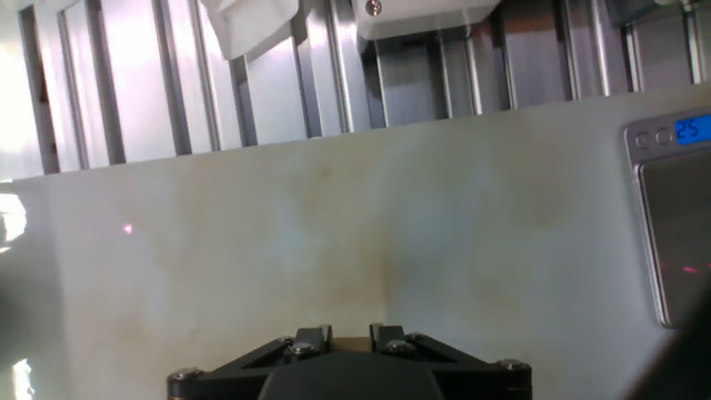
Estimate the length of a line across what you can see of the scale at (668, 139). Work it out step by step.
Real span ~ 12.6 cm
Opposite edges: (667, 116), (667, 327)
Span in pixels = 327 - 116 = 211 px
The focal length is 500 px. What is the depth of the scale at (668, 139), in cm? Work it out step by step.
Distance = focal length * real span / span in pixels = 500 * 12.6 / 211 = 29.9 cm
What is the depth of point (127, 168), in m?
0.302
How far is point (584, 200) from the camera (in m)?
0.306
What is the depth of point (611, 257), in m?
0.307
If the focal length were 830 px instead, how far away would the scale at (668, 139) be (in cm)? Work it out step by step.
Distance = focal length * real span / span in pixels = 830 * 12.6 / 211 = 49.6 cm
